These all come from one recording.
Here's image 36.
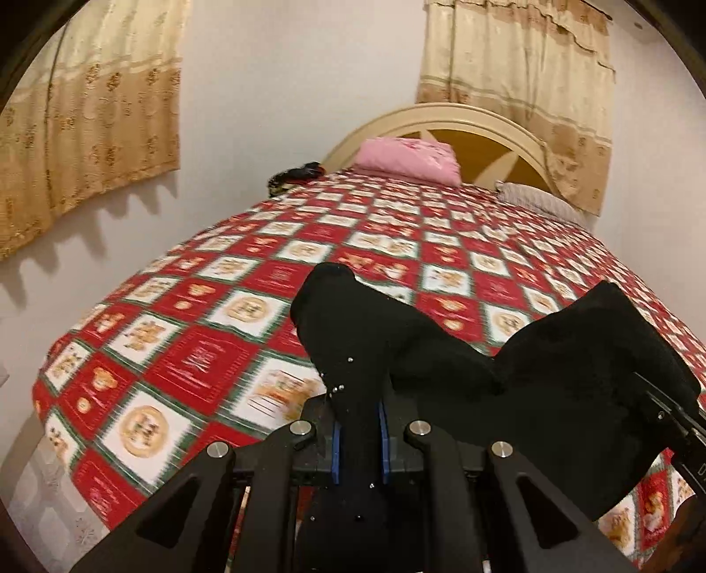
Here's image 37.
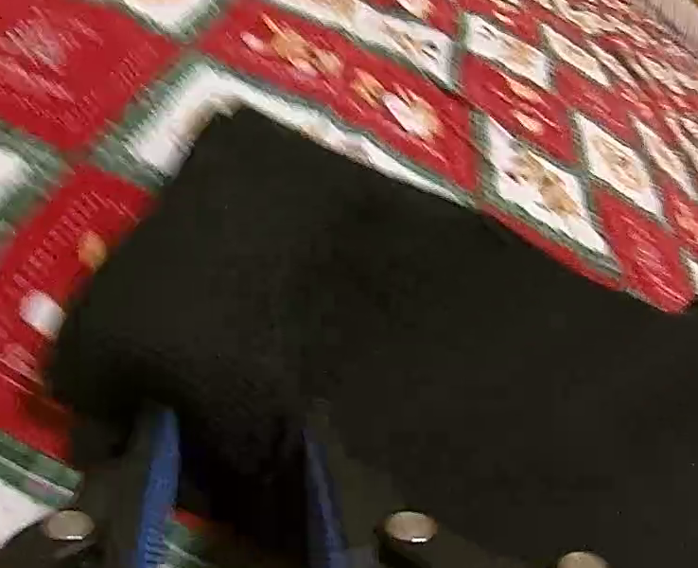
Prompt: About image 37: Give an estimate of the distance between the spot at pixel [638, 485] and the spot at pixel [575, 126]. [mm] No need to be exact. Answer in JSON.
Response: {"result_mm": 282}

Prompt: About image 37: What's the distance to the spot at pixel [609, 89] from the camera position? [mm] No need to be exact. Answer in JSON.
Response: {"result_mm": 494}

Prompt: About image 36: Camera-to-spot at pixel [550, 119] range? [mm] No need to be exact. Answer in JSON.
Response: {"result_mm": 1108}

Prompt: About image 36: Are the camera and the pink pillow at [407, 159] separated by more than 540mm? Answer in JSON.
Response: {"result": true}

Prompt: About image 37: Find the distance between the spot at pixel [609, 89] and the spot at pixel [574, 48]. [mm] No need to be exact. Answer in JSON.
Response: {"result_mm": 65}

